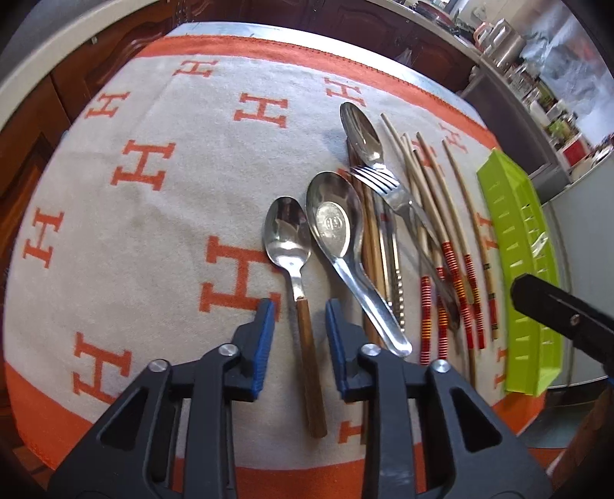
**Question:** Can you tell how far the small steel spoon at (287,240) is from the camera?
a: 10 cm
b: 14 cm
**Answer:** b

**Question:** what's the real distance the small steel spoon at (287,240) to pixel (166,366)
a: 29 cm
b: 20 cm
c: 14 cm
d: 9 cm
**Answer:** d

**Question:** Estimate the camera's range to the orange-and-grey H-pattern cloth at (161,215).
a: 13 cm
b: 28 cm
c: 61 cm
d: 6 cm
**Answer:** a

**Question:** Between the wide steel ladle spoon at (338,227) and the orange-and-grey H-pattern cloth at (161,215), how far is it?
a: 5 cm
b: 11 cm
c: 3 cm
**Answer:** b

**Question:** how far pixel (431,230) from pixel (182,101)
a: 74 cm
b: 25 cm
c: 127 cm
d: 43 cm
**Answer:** b

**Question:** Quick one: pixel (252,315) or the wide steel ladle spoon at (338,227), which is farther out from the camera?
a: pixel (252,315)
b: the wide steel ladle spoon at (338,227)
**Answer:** b

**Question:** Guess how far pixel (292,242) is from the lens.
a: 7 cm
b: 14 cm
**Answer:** b

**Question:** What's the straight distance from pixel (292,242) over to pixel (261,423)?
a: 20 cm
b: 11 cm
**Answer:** b

